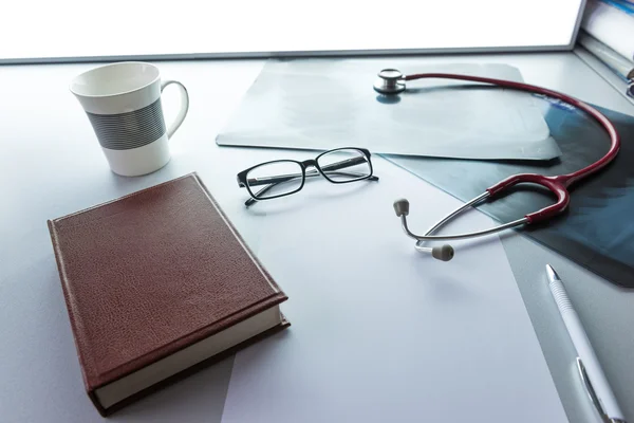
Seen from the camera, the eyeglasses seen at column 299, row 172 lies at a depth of 598 mm.
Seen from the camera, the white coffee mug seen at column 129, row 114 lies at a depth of 550 mm.
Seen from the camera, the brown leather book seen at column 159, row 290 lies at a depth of 432 mm.
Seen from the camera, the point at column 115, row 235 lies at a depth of 481 mm.
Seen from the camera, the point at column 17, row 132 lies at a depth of 709 mm.
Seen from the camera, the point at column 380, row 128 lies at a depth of 676 mm.
